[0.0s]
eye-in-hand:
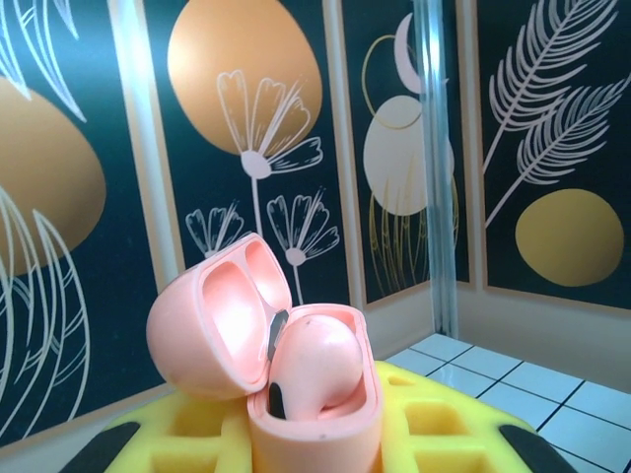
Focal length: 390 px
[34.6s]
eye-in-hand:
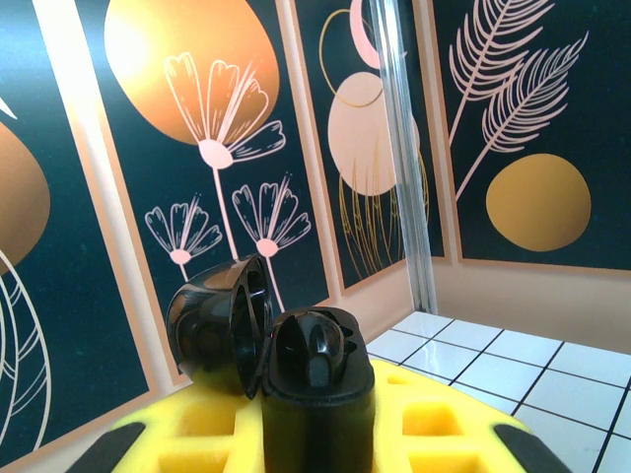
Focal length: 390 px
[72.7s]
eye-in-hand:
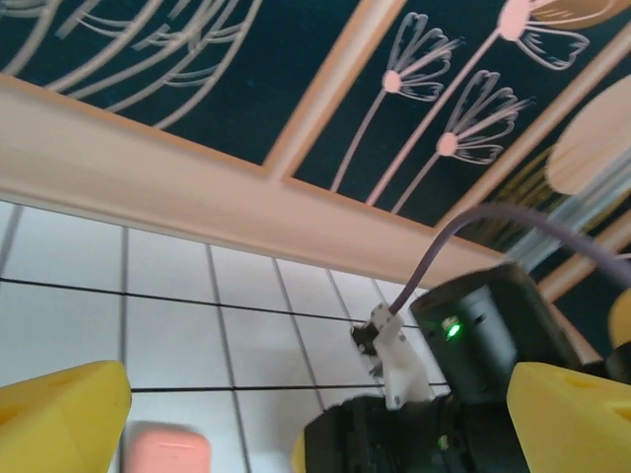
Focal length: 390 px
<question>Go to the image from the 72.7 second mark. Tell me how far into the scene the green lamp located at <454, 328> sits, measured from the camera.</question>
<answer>The camera is 21.3 cm from the green lamp located at <454, 328>.</answer>
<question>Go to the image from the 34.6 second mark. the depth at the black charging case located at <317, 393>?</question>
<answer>The depth is 6.2 cm.</answer>
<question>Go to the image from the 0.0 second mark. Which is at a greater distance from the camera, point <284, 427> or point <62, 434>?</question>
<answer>The farther one is point <62, 434>.</answer>
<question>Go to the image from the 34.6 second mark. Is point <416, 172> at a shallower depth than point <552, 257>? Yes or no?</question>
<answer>No</answer>
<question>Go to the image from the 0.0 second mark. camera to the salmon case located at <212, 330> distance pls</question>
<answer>6.0 cm.</answer>
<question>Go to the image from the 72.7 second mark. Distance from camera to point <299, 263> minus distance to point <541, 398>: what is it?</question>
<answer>It's 50.6 cm deeper.</answer>
